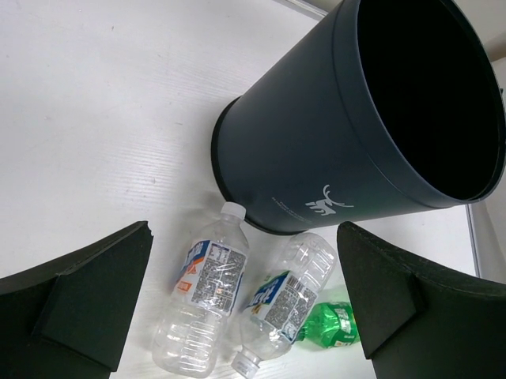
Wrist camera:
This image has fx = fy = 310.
The separation between the fingertips and the bottle at (192, 327) measures 22 cm.
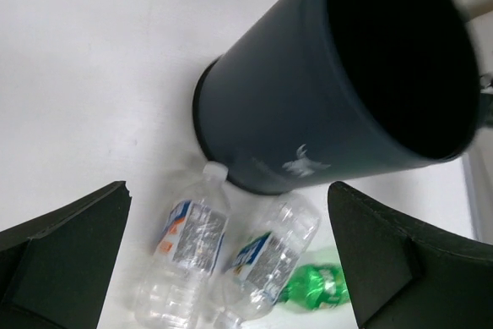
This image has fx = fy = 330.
The separation between the fingertips and the bottle at (173, 288) measures 25 cm.
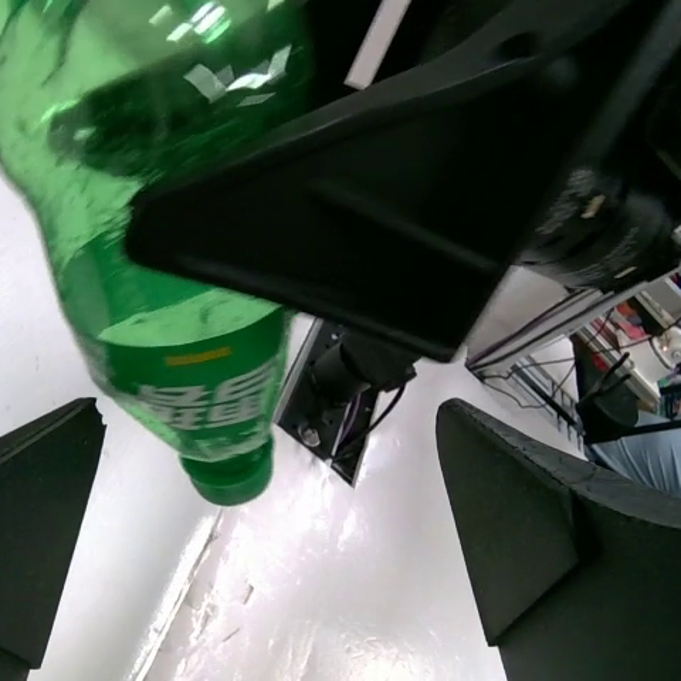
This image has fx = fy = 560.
The separation between the fingertips and the bottle at (101, 98) measures 8 cm.
